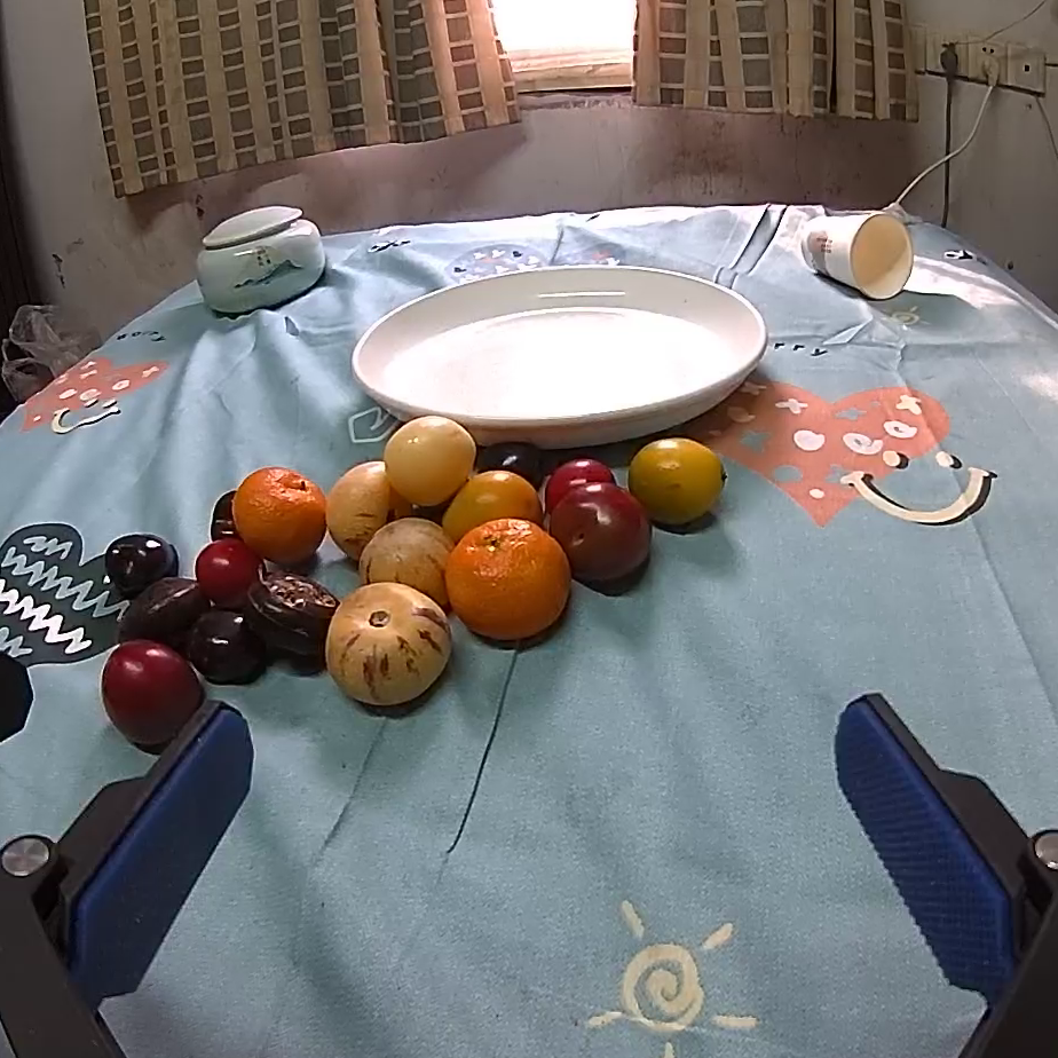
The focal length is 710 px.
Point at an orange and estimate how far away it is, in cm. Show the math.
Position in the image: (507, 574)
Edge pixels: (465, 536), (552, 624)
Apparent size = √((552 - 465)² + (624 - 536)²) = 124 px
Real size ≈ 4.6 cm
Depth = focal length · real size / apparent size = 710 · 4.6 / 124 = 26.3 cm
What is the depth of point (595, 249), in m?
0.643
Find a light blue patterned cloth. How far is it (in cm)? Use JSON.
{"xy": [622, 977], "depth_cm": 15.3}
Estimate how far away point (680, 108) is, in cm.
99.4
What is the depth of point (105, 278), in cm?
138.4
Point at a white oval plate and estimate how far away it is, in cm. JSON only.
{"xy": [552, 356], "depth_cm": 45.7}
